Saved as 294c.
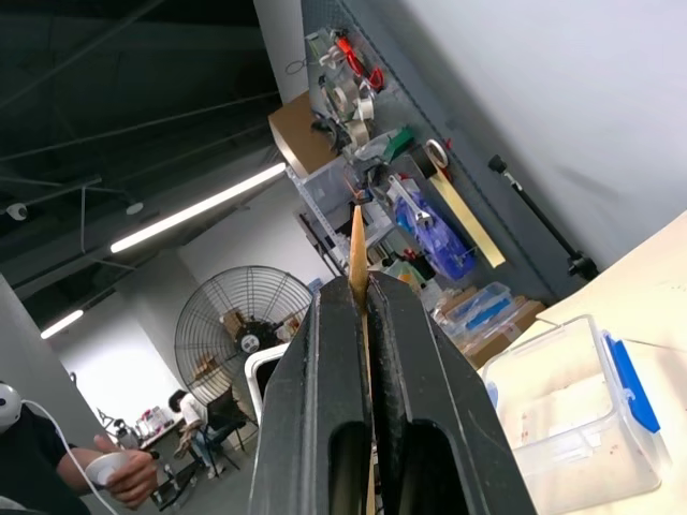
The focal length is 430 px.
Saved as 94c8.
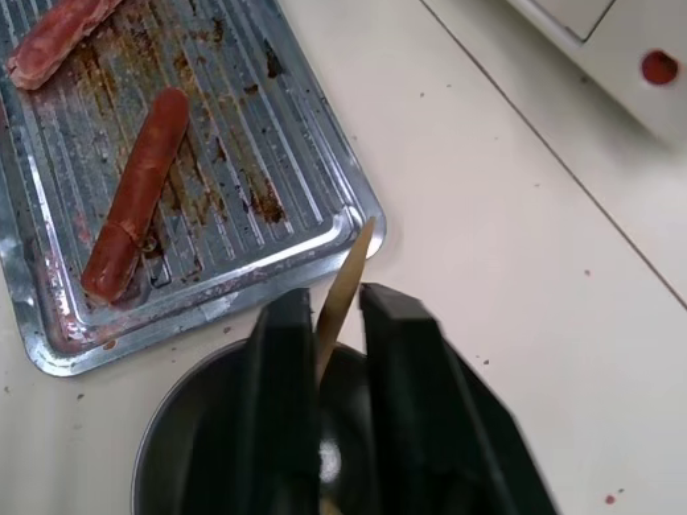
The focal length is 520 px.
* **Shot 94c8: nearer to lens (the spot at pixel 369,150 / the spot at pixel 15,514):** the spot at pixel 15,514
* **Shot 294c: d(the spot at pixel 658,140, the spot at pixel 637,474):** 76.2 centimetres
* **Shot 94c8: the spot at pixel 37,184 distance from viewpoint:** 21.6 centimetres
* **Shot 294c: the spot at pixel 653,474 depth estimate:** 31.1 centimetres
